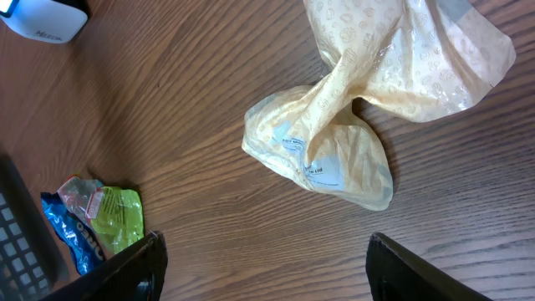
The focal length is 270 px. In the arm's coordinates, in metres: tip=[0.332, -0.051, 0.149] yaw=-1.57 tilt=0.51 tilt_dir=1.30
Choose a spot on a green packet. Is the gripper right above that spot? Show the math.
Green packet: pixel (114, 212)
Where the gripper would land: (339, 160)
Gap right in the picture ≈ -0.340 m
Gap up in the picture ≈ -0.156 m
Picture right, in the arm's axes = (cos(yaw), sin(yaw)) = (cos(-1.57), sin(-1.57)) = (0.001, -1.000)
Picture up, in the arm's axes = (-sin(yaw), cos(yaw)) = (1.000, 0.001)
Move = gap right × picture right + gap up × picture up = -0.340 × (0.001, -1.000) + (-0.156) × (1.000, 0.001) = (-0.156, 0.340) m
Target = tip + move = (0.332, -0.051) + (-0.156, 0.340) = (0.176, 0.289) m
Length of the move = √((-0.156)² + 0.340²) = 0.374 m
Lined up (within 0.02 m)? 0.374 ≥ 0.02, so no
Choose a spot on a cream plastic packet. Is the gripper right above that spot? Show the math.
Cream plastic packet: pixel (419, 57)
Where the gripper would land: (339, 160)
Gap right in the picture ≈ 0.038 m
Gap up in the picture ≈ 0.067 m
Picture right, in the arm's axes = (cos(yaw), sin(yaw)) = (cos(-1.57), sin(-1.57)) = (0.001, -1.000)
Picture up, in the arm's axes = (-sin(yaw), cos(yaw)) = (1.000, 0.001)
Move = gap right × picture right + gap up × picture up = 0.038 × (0.001, -1.000) + 0.067 × (1.000, 0.001) = (0.067, -0.038) m
Target = tip + move = (0.332, -0.051) + (0.067, -0.038) = (0.399, -0.089) m
Length of the move = √(0.067² + (-0.038)²) = 0.077 m
Lined up (within 0.02 m)? 0.077 ≥ 0.02, so no
